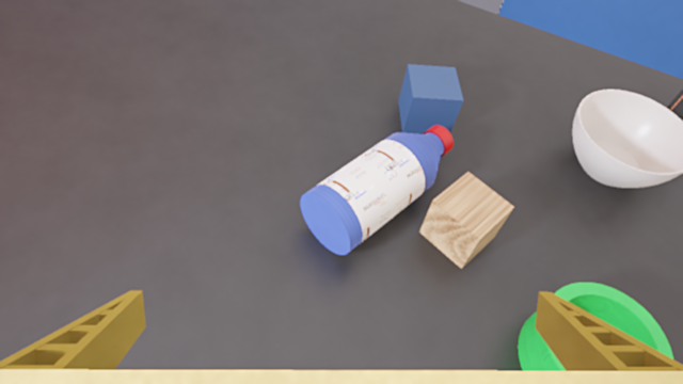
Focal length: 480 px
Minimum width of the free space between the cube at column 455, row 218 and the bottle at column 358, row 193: 2 centimeters
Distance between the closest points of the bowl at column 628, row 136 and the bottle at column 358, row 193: 13 centimeters
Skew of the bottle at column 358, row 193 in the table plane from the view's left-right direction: 44 degrees
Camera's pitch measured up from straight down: 37 degrees
